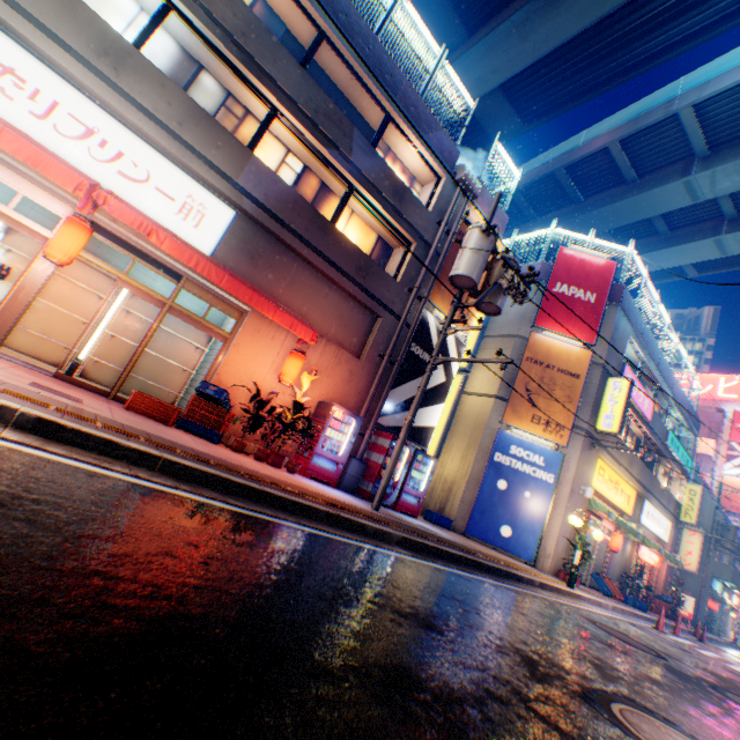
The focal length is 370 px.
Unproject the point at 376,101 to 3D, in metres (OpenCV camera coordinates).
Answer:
(0.20, -8.53, 11.73)

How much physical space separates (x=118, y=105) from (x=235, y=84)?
130 inches

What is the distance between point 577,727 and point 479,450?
13.1 metres

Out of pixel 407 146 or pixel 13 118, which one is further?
pixel 407 146

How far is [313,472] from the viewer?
31.9 feet

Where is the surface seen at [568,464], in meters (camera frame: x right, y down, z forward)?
(7.93, 3.77, 14.80)

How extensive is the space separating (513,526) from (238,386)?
37.5 ft

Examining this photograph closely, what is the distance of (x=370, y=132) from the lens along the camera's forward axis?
12.7m

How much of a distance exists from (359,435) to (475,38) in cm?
2381

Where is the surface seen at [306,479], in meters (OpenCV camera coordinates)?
(-1.58, 2.75, 9.30)

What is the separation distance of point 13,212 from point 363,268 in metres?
7.91

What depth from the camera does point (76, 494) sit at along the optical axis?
107 inches

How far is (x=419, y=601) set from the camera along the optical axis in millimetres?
3801

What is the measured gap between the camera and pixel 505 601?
5.88 m

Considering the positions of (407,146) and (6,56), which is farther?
(407,146)

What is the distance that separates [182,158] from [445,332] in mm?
7570

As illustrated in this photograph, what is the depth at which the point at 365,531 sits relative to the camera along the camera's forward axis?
6.17 meters

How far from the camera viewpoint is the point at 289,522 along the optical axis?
15.8ft

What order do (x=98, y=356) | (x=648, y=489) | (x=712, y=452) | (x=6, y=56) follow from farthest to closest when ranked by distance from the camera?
(x=712, y=452) > (x=648, y=489) > (x=98, y=356) > (x=6, y=56)

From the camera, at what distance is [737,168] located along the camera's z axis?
19953 millimetres

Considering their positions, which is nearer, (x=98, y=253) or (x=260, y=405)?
(x=260, y=405)

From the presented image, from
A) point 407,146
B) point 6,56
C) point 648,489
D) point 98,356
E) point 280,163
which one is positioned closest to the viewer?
point 6,56

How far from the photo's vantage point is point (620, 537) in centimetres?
1759
